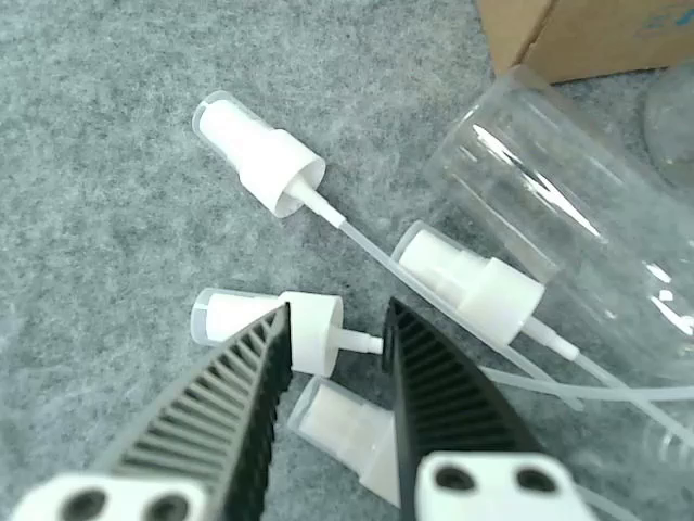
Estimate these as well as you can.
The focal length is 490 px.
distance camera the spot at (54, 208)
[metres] ~0.190 m.
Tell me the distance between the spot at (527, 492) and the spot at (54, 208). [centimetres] ~19.1 cm.
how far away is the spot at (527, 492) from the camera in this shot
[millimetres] ~73 mm.
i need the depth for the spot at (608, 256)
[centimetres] ~14.2 cm.
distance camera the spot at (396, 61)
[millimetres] ~195 mm.
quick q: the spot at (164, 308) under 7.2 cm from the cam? No.
